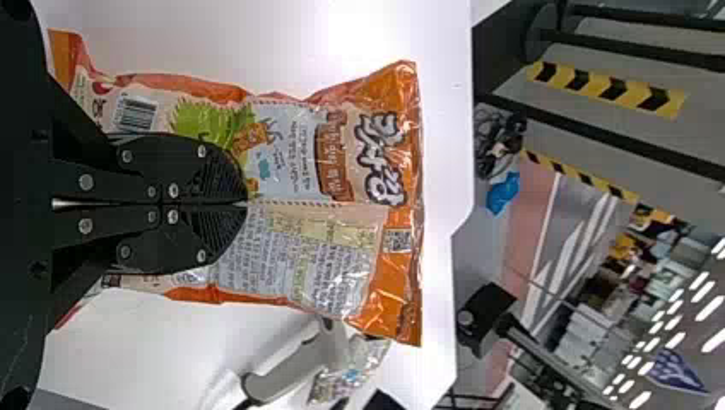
Measured from the camera, the closer of the point at column 669, row 139 and the point at column 510, row 219 is the point at column 669, row 139.
Comparing the point at column 621, row 286 with the point at column 496, row 311, the nearer to the camera is the point at column 496, row 311.
The z-distance from the camera to the point at column 561, row 236 is 509cm.
Depth comparison of the point at column 618, row 106 and the point at column 536, row 178: the farther is the point at column 536, row 178.
The vector from the point at column 621, row 286 to the point at column 496, row 311 has a length of 859cm.
The 3D distance between the point at column 618, row 106 and the point at column 536, row 178 comes to 128cm.
The straight-line distance between the point at column 669, row 139 and the point at column 510, row 219 is 152cm.
